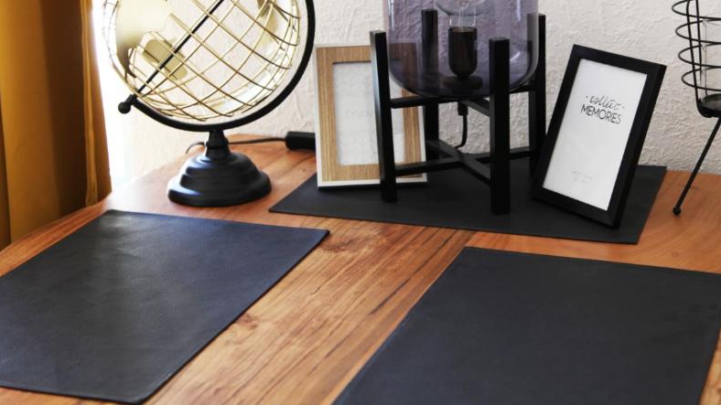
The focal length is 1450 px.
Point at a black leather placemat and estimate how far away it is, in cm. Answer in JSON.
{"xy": [474, 205], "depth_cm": 168.4}
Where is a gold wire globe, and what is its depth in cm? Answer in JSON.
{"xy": [201, 24], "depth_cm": 180.4}
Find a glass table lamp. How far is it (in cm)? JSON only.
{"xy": [460, 42], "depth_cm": 164.4}
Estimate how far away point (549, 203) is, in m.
1.667
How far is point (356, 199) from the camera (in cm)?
172.3
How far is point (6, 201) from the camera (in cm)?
183.5
